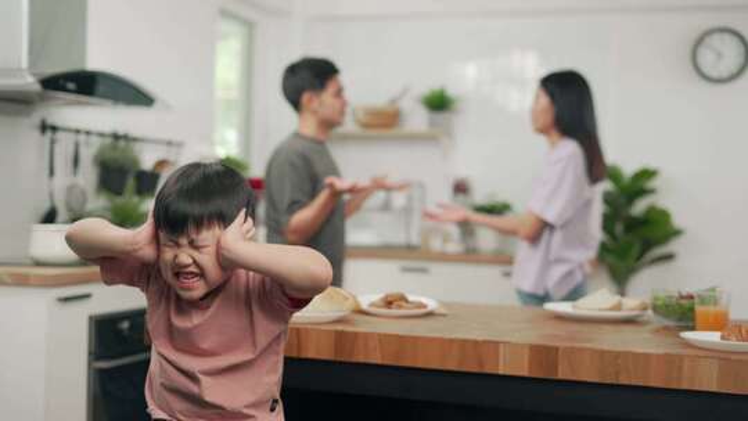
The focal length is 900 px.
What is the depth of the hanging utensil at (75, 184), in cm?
351.8
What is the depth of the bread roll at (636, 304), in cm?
228.2
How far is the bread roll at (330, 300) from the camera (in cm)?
209.0
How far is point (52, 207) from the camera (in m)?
3.413
